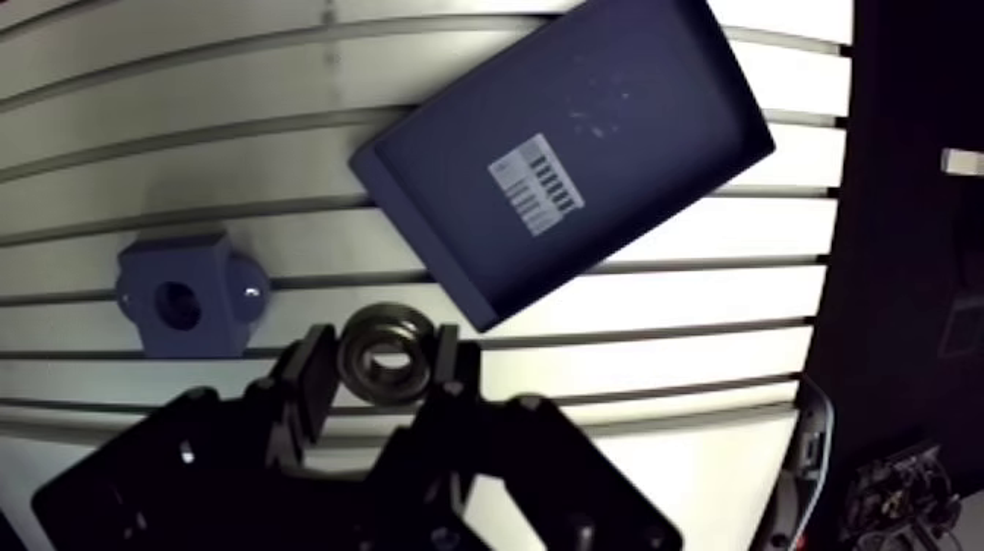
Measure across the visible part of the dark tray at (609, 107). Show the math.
Actual span ≈ 12.9 cm
Opposite edges: (506, 50), (627, 243)
Apparent span = √((627 − 506)² + (243 − 50)²) = 228 px
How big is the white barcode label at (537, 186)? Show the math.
Actual span ≈ 4.9 cm
Opposite edges: (514, 150), (559, 220)
Apparent span = √((559 − 514)² + (220 − 150)²) = 83 px
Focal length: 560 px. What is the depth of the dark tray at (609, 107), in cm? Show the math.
Depth = focal length × actual span / apparent span = 560 × 12.9 / 228 = 31.7 cm
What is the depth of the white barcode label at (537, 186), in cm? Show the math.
Depth = focal length × actual span / apparent span = 560 × 4.9 / 83 = 33.1 cm
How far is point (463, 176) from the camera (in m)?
0.312
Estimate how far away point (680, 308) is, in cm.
36.2
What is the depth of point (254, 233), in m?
0.325
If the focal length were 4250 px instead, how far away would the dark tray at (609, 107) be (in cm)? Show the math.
Depth = focal length × actual span / apparent span = 4250 × 12.9 / 228 = 240.5 cm
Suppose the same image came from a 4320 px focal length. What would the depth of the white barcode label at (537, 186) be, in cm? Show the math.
Depth = focal length × actual span / apparent span = 4320 × 4.9 / 83 = 255.0 cm
